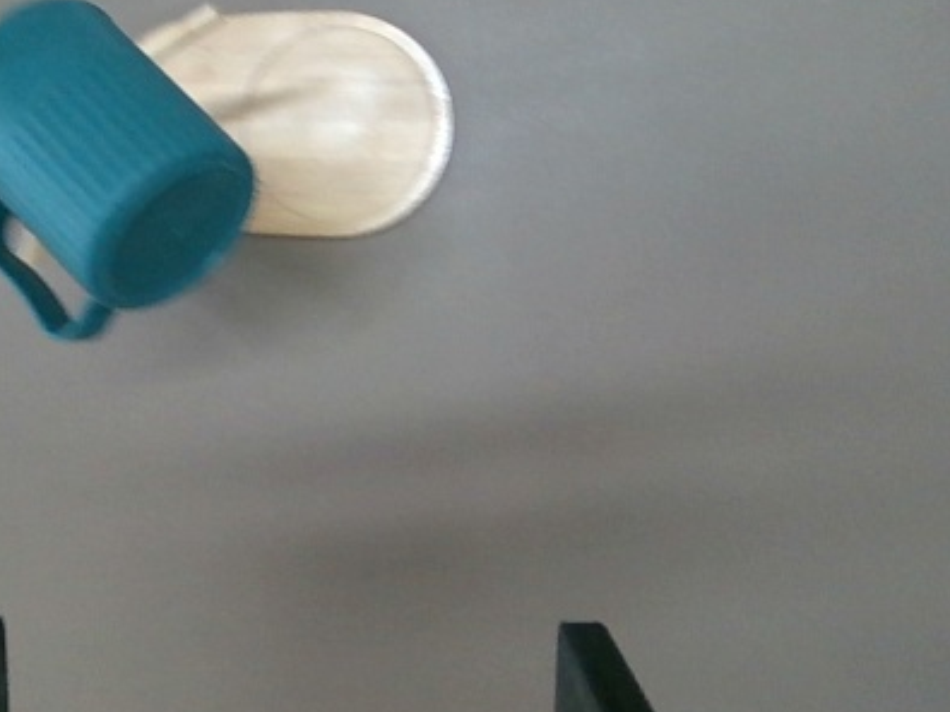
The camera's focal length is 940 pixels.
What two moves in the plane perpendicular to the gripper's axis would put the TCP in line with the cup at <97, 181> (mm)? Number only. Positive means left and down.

(+74, -84)

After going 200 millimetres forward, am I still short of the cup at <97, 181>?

no

